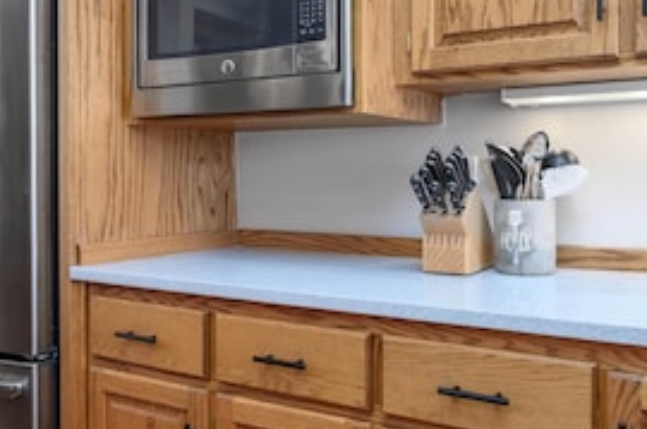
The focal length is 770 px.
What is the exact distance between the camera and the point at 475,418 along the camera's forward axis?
1.33m

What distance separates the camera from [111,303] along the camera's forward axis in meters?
1.84

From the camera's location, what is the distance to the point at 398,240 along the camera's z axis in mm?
2059

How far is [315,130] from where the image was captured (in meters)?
2.21

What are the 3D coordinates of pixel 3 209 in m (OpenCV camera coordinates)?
(-0.78, -0.01, 1.89)

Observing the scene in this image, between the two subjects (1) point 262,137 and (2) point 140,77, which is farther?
(1) point 262,137

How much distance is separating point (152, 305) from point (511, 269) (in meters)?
0.81

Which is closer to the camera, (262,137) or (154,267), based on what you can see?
(154,267)

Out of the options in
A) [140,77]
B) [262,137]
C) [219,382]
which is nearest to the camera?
[219,382]

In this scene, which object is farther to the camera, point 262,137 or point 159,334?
point 262,137

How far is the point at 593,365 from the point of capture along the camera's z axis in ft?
4.02

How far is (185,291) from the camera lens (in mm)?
1673

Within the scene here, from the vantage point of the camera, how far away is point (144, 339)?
69.1 inches

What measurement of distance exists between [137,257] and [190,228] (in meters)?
0.23

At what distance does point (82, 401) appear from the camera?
190 cm

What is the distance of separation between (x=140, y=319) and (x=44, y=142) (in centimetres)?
50

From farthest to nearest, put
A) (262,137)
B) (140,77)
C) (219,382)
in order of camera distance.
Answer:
1. (262,137)
2. (140,77)
3. (219,382)

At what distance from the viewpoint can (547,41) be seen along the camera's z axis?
5.04ft

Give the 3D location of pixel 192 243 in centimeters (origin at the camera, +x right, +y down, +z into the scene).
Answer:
(-38, 8, 223)

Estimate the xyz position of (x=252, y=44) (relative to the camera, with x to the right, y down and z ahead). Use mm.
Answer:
(-163, -394, 1772)

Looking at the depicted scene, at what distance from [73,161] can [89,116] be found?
0.13m

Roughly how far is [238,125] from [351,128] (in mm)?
319

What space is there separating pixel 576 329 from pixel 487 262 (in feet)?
1.95
